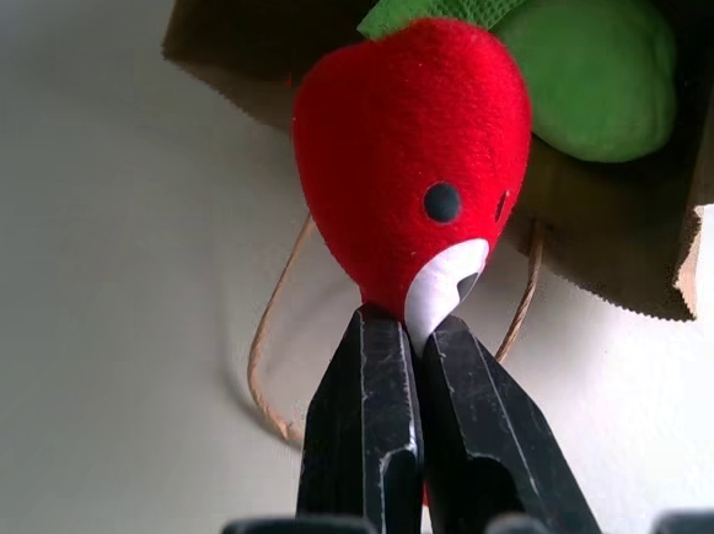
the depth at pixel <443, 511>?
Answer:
around 6.3 cm
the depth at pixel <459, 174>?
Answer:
around 7.9 cm
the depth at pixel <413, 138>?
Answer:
around 7.7 cm
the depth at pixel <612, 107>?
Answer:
around 14.9 cm
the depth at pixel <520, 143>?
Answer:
around 8.5 cm
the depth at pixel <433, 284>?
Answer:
around 8.0 cm
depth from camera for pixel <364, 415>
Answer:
around 6.1 cm
